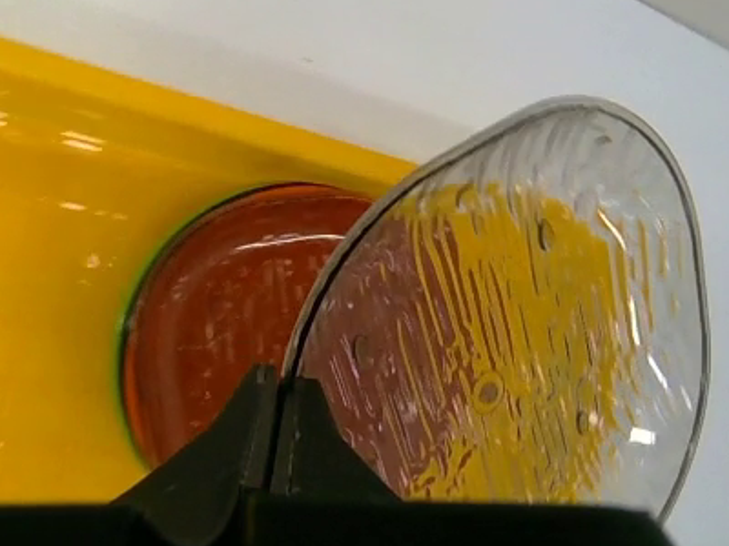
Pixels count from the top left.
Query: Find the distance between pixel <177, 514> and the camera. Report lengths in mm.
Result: 74
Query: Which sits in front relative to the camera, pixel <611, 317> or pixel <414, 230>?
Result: pixel <414, 230>
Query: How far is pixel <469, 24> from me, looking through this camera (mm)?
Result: 385
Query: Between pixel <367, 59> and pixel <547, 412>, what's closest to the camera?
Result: pixel <547, 412>
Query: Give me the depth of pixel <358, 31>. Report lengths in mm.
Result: 355
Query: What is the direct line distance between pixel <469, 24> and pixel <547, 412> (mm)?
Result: 248
